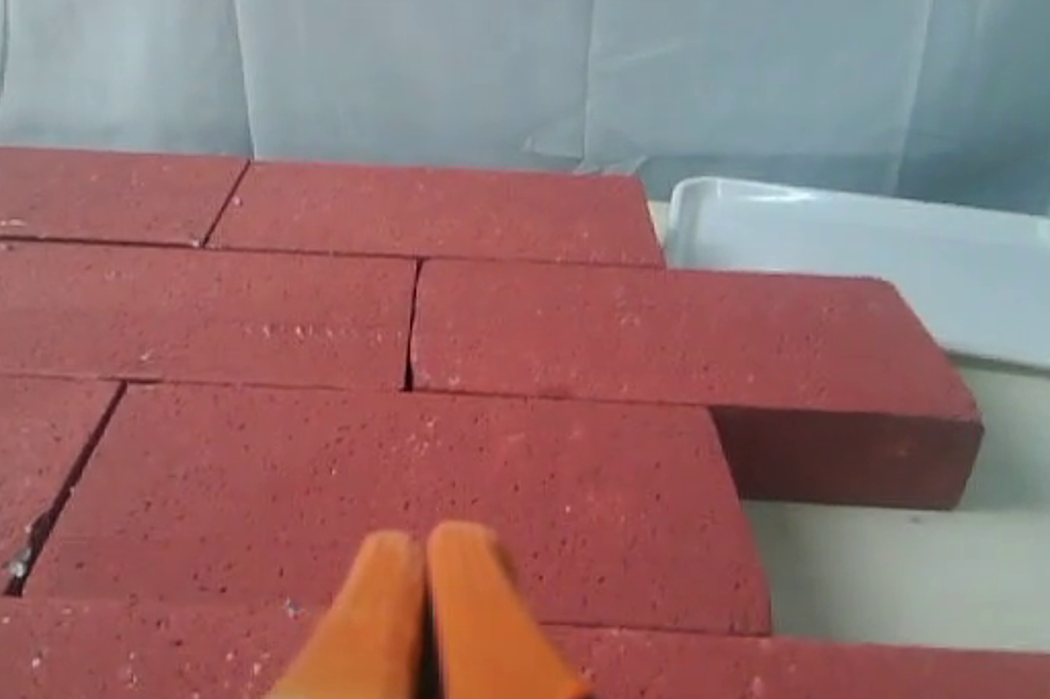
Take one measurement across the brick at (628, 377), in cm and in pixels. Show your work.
Real size: about 23.3 cm
Edges: (413, 365), (972, 398)
Size in pixels = sqrt((972 - 413)^2 + (398 - 365)^2) = 560 px
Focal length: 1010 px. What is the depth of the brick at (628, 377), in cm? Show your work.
Distance from the camera = focal length * real size / size in pixels = 1010 * 23.3 / 560 = 42.0 cm
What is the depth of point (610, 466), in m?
0.380
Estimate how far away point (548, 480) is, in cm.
37.3
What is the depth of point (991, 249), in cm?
64.0
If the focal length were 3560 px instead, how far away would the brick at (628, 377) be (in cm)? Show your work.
Distance from the camera = focal length * real size / size in pixels = 3560 * 23.3 / 560 = 148.1 cm
